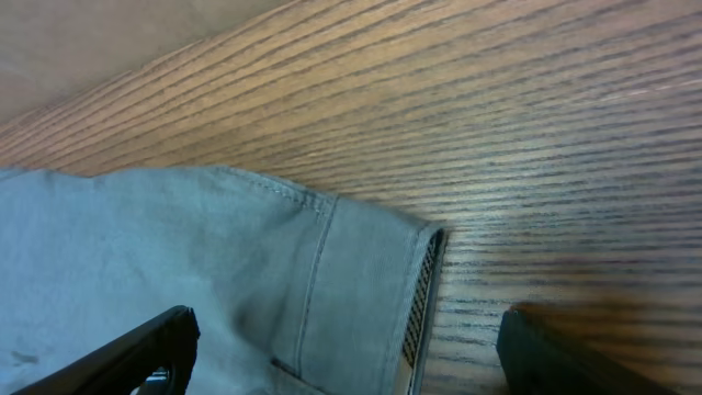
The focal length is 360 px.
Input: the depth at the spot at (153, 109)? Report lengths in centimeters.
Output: 20.6
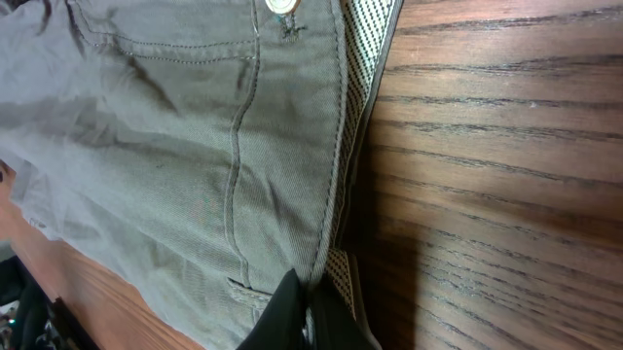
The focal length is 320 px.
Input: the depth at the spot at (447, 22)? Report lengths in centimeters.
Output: 9.5
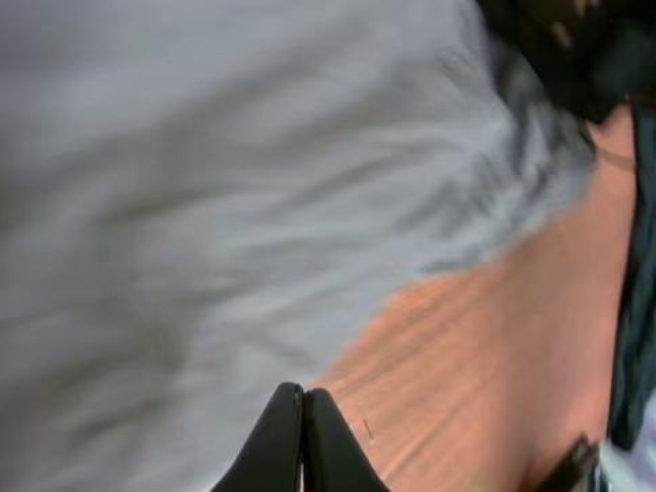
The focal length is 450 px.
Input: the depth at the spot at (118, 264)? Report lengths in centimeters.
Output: 18.4
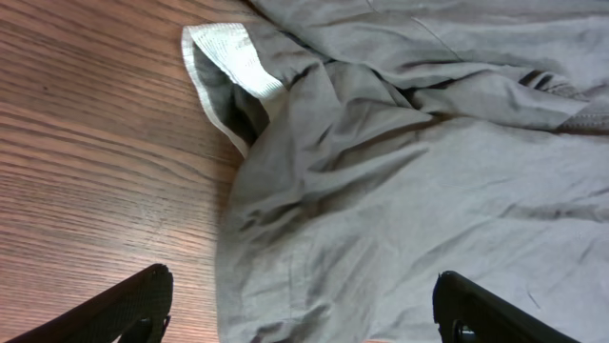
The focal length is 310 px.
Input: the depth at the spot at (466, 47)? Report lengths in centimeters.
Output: 20.3
